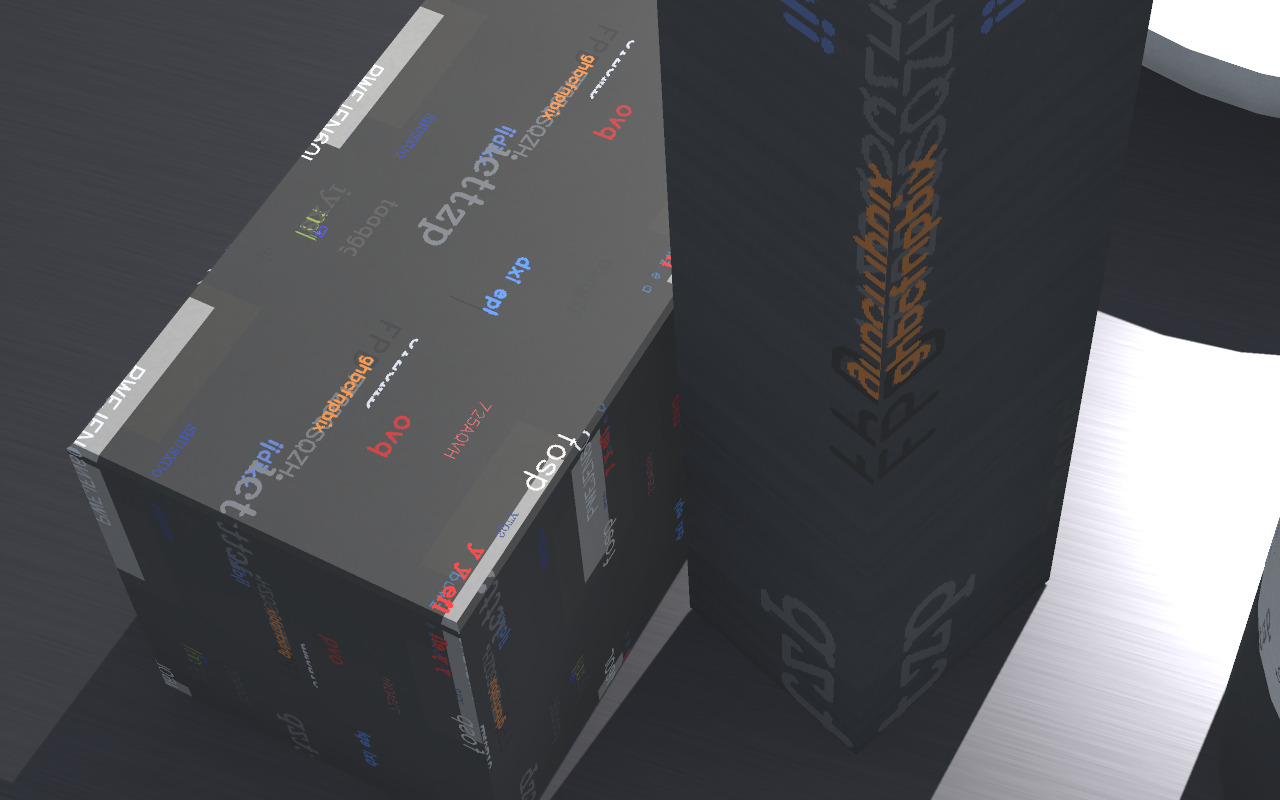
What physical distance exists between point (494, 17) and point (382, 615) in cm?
10.6

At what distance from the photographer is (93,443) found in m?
0.349

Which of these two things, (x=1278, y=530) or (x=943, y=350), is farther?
(x=1278, y=530)

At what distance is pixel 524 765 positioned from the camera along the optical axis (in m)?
0.379

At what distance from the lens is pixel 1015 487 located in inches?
14.61

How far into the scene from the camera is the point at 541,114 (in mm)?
381

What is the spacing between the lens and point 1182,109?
46.9cm

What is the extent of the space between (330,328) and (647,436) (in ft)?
0.165

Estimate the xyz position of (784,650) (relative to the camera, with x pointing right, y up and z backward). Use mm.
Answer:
(23, -39, -391)

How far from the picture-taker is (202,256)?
18.09 inches

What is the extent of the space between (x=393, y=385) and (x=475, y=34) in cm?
6.8

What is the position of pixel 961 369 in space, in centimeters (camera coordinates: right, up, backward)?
(4.2, 0.4, -32.7)

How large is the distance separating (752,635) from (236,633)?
0.270 ft

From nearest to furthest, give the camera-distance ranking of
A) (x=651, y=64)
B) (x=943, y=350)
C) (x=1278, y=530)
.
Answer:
(x=943, y=350), (x=1278, y=530), (x=651, y=64)

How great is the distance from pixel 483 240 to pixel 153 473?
60 millimetres

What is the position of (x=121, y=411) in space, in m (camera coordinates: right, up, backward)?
(-0.074, -0.002, -0.352)

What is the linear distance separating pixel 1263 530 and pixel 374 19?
0.200m

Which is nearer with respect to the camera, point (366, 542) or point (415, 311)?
point (366, 542)

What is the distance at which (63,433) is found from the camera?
438 millimetres

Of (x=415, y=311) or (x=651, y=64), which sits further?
(x=651, y=64)

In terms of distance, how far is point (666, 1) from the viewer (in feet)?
0.958

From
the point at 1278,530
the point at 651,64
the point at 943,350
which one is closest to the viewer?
the point at 943,350

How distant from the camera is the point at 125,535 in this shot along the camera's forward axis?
0.365 m
